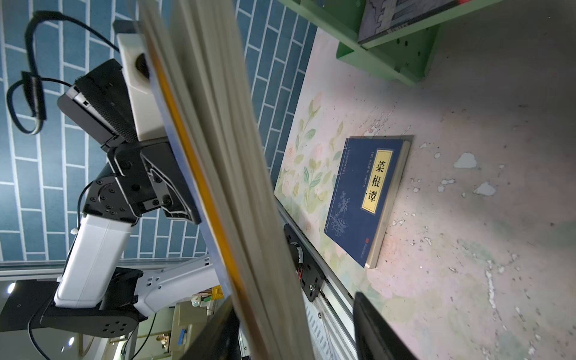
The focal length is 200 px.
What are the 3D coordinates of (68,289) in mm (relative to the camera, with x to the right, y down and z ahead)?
(-298, 124, 269)

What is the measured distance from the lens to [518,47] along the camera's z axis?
20.5 cm

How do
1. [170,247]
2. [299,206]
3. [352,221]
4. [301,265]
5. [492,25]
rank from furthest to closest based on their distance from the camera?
[170,247] > [299,206] > [301,265] > [352,221] > [492,25]

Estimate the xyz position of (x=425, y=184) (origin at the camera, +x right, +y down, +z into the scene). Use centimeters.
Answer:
(17.4, -0.5, 26.8)

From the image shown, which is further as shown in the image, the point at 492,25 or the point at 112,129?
the point at 492,25

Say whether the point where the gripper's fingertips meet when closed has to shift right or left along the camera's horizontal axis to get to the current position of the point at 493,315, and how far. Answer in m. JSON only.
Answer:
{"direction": "right", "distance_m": 0.196}

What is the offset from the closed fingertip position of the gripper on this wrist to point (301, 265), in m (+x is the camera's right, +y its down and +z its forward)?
(0.020, 0.117, 0.374)

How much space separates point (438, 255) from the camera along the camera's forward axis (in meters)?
0.245

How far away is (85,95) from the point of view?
181 mm

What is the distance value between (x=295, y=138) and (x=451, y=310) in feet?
1.591

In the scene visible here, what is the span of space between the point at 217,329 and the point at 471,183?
277 millimetres

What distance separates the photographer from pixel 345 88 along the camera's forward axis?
43.1 centimetres

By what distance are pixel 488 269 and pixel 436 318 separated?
81 millimetres

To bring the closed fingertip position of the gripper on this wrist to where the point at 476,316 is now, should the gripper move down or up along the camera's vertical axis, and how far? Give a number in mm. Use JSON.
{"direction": "down", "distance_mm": 72}

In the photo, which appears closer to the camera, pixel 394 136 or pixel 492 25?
pixel 492 25

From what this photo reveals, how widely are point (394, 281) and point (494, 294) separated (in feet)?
0.354

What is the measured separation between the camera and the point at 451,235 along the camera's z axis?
0.235 metres

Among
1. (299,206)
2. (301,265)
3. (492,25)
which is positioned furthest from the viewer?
(299,206)

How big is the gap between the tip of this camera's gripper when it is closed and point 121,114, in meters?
0.226

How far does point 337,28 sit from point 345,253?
0.319 metres

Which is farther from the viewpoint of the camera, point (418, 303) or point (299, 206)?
point (299, 206)

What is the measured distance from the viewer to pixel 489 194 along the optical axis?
0.692ft

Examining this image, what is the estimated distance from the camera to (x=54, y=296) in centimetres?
27.3

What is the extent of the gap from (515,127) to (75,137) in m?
0.792

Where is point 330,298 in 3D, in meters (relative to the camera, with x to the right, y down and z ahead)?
(0.072, 0.200, 0.396)

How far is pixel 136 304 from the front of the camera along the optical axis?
34.0 centimetres

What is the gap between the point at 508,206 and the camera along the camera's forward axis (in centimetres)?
19.7
